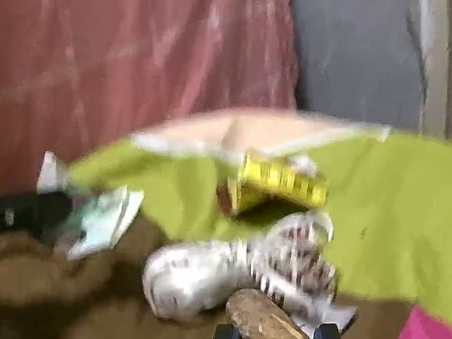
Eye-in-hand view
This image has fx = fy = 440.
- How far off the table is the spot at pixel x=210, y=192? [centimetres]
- 0.0 centimetres
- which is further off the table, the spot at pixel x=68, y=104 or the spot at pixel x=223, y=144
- The spot at pixel x=68, y=104
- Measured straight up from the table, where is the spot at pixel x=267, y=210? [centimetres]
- 0.0 centimetres
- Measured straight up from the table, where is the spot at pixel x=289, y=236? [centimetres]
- 2.4 centimetres
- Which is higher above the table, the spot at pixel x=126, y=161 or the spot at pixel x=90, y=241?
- The spot at pixel x=90, y=241
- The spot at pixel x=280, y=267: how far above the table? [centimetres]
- 1.9 centimetres
